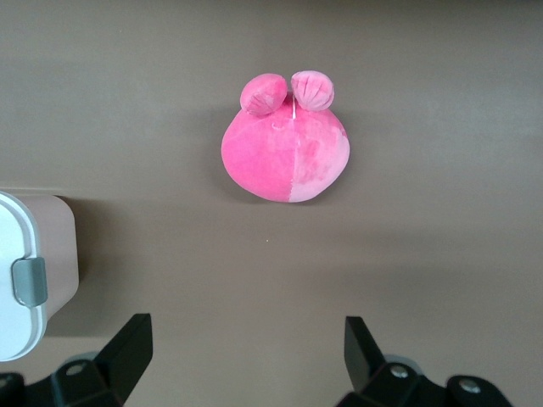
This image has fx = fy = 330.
### Suppose the lid gets bumped leftward in the photo. Does that move it toward the centre?
No

### Sweeping upward from the bottom border of the picture, would the lid be reached after the toy?
No

### Which way should the wrist camera pan, right or left, to bring the lid to the middle of the image?
Left

### Reading the picture downward from its upper edge, which comes last, the toy or the lid?
The lid

